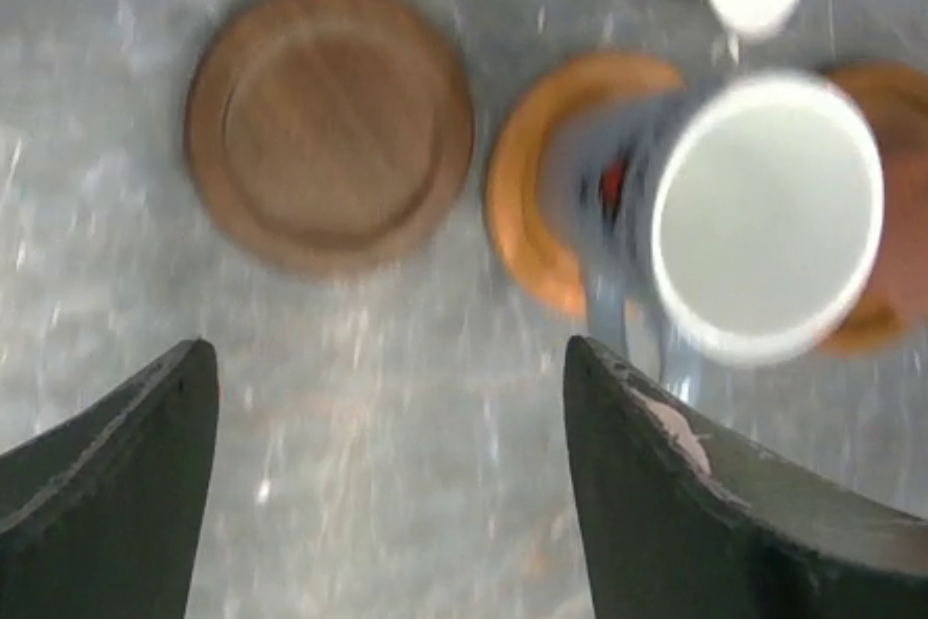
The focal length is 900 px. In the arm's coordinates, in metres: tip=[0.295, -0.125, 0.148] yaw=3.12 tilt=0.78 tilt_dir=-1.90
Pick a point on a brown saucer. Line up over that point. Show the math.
Brown saucer: at (330, 117)
Where the gripper would land: (263, 246)
Gap right in the image ≈ 0.021 m
Gap up in the image ≈ 0.039 m
Image right, in the arm's axes = (cos(yaw), sin(yaw)) = (cos(3.12), sin(3.12)) = (-1.000, 0.022)
Image up, in the arm's axes = (-sin(yaw), cos(yaw)) = (-0.022, -1.000)
Move = gap right · image right + gap up · image up = 0.021 · (-1.000, 0.022) + 0.039 · (-0.022, -1.000) = (-0.022, -0.039) m
New position = tip + move = (0.295, -0.125) + (-0.022, -0.039) = (0.273, -0.164) m
Length of the move = √((-0.022)² + (-0.039)²) = 0.045 m
Lined up before the move (within 0.02 m)? 0.045 ≥ 0.02, so no
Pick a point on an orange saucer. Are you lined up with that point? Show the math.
Orange saucer: at (914, 115)
Where the gripper would land: (263, 246)
Gap right in the image ≈ 0.238 m
Gap up in the image ≈ 0.040 m
Image right, in the arm's axes = (cos(yaw), sin(yaw)) = (cos(3.12), sin(3.12)) = (-1.000, 0.022)
Image up, in the arm's axes = (-sin(yaw), cos(yaw)) = (-0.022, -1.000)
Move = gap right · image right + gap up · image up = 0.238 · (-1.000, 0.022) + 0.040 · (-0.022, -1.000) = (-0.239, -0.035) m
New position = tip + move = (0.295, -0.125) + (-0.239, -0.035) = (0.056, -0.160) m
Length of the move = √((-0.239)² + (-0.035)²) = 0.242 m
Lined up (within 0.02 m)? 0.242 ≥ 0.02, so no
